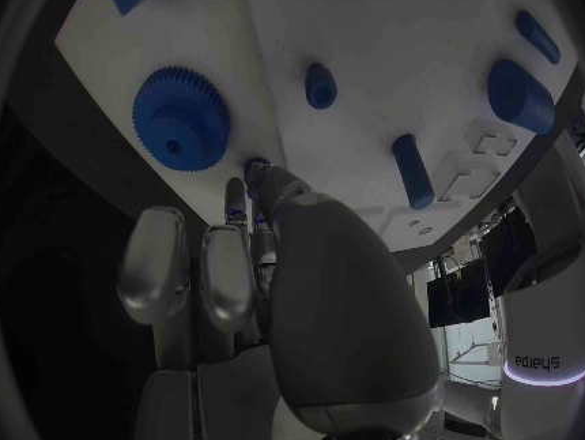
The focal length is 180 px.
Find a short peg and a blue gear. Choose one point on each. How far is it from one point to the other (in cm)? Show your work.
Short peg: at (320, 85), depth ≈ 6.2 cm
Blue gear: at (180, 113), depth ≈ 7.6 cm
Gap in the image plane ≈ 6.8 cm
Depth gap = 7.6 − 6.2 = 1.4 cm
Total distance = √(gap in the image plane² + depth gap²) = √(6.8² + 1.4²) = 6.9 cm
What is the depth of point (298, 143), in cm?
10.6
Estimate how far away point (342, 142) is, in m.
0.106
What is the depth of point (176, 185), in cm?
14.7
